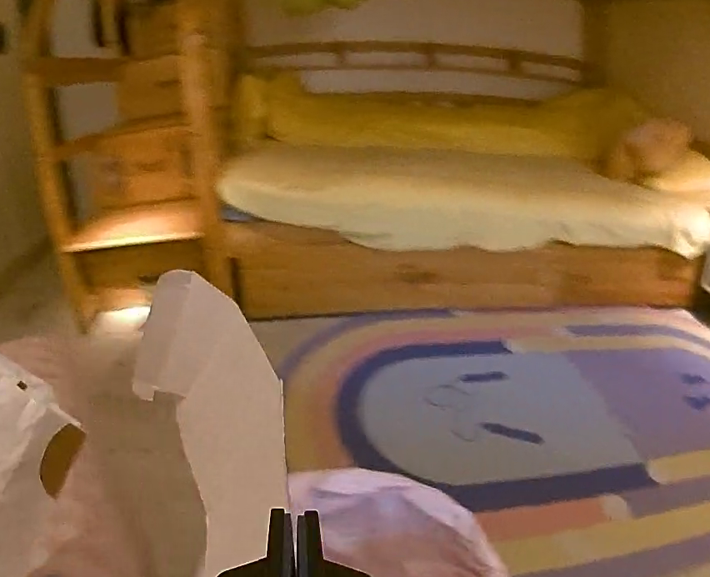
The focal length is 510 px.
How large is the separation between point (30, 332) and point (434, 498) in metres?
1.468

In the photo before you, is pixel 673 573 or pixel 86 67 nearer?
pixel 673 573

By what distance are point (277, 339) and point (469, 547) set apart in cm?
94.1

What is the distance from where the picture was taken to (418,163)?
164.1cm

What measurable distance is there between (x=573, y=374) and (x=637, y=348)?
0.930ft

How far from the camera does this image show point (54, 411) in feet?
0.596

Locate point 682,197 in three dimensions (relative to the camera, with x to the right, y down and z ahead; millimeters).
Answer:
(1135, -378, 1512)

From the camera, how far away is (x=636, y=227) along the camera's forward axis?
1372 mm

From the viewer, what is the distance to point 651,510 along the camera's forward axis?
0.745m

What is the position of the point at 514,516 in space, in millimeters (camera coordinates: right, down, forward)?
(272, 358, 755)

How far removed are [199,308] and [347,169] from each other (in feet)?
4.213

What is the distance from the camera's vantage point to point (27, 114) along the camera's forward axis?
2011mm

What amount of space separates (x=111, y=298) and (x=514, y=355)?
3.882 ft

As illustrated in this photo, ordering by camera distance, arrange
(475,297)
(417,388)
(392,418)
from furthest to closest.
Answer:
(475,297) > (417,388) > (392,418)

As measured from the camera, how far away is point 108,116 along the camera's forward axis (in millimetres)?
2429

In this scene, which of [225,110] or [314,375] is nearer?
[314,375]

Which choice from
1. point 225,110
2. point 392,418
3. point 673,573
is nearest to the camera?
point 673,573

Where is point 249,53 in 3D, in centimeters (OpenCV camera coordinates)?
(-48.1, -120.6, 237.0)

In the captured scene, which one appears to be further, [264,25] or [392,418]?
[264,25]

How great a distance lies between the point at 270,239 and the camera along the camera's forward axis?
4.301 ft

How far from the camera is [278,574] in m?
0.088

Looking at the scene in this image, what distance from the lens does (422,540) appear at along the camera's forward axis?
476 millimetres

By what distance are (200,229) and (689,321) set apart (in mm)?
1512
